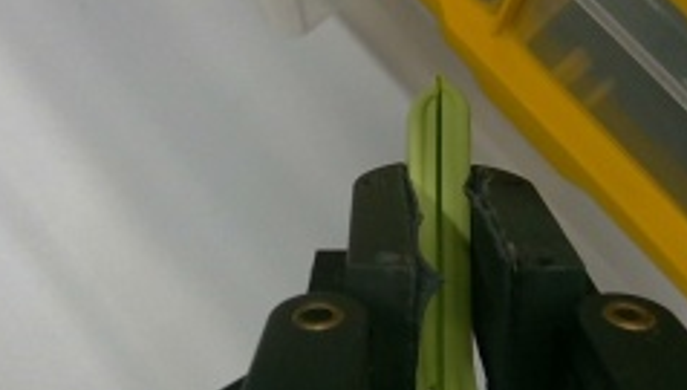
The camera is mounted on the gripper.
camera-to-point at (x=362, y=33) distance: 260 millimetres
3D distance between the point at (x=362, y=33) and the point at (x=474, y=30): 51 millimetres
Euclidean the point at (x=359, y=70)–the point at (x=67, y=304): 143 millimetres
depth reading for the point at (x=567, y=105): 224 millimetres
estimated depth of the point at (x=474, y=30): 231 millimetres
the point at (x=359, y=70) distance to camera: 257 millimetres
